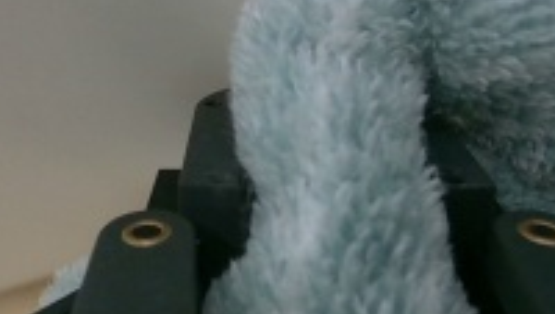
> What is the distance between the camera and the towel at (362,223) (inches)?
Looks like 2.6 inches.
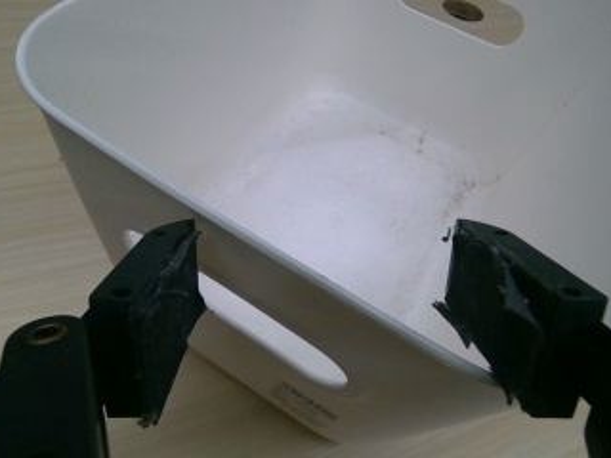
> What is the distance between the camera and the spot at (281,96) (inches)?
Looks like 12.2 inches.
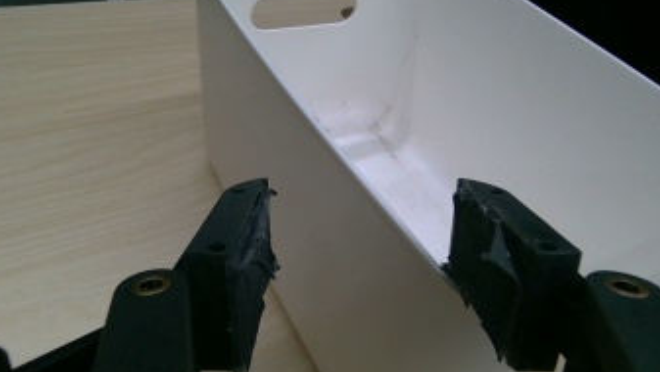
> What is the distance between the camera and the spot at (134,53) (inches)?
Looks like 15.7 inches.
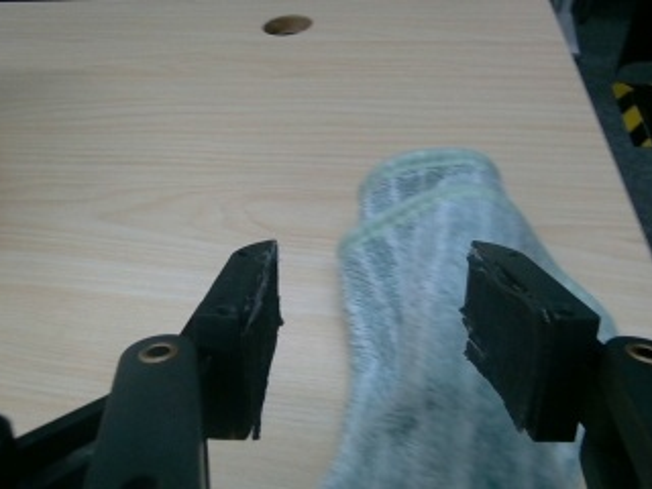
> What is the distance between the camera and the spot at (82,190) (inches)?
Looks like 11.4 inches.
